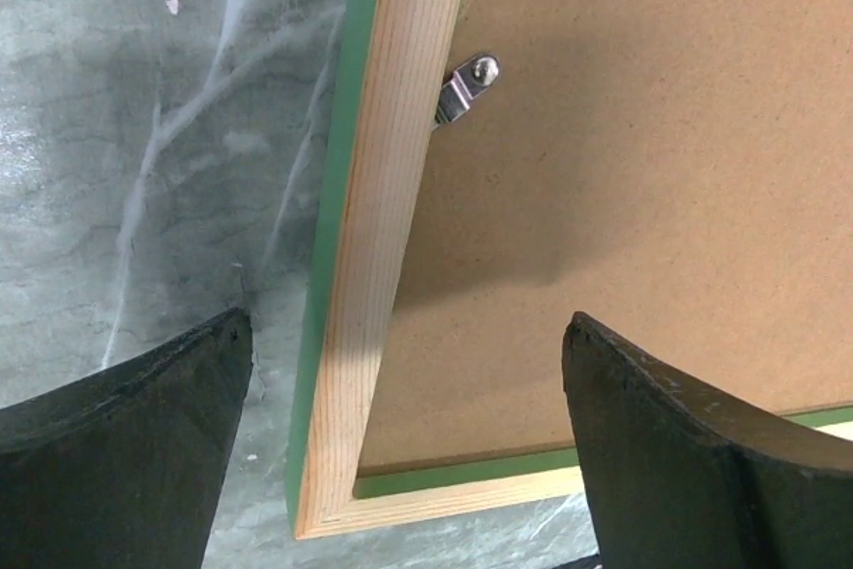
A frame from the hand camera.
Tool tip moves 2 cm along its heading. Still short of the metal clip at column 474, row 74 afterwards?
Answer: Yes.
L/R offset to the metal clip at column 474, row 74 from the tips?
Answer: Right 1.5 cm.
